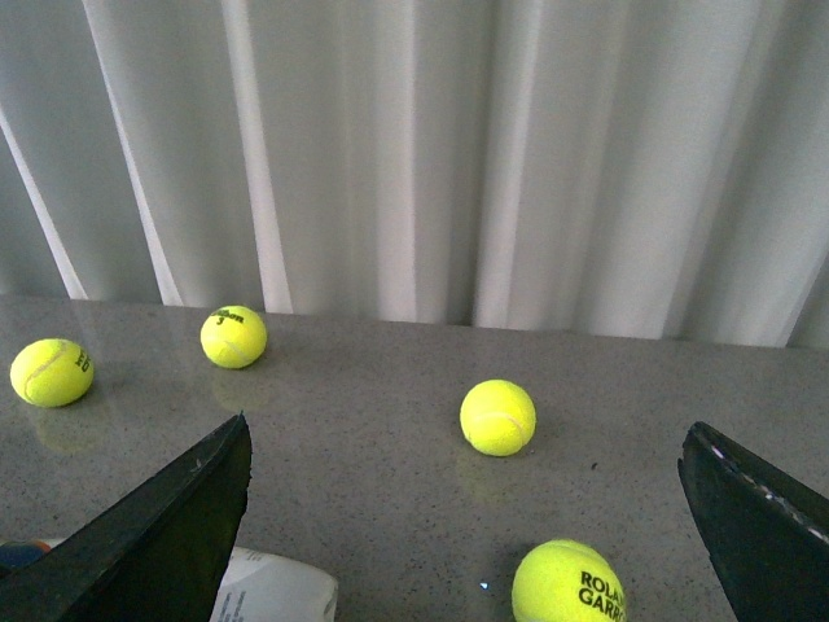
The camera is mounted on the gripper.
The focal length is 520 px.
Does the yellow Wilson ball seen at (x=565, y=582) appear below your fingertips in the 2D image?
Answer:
Yes.
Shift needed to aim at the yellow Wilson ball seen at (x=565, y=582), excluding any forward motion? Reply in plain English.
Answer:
You'd go 79 mm right and 212 mm down.
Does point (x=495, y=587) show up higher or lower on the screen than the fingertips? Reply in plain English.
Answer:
Point (x=495, y=587) is lower in the 2D image.
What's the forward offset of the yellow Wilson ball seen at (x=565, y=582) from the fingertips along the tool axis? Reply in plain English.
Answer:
105 mm in the pointing direction.
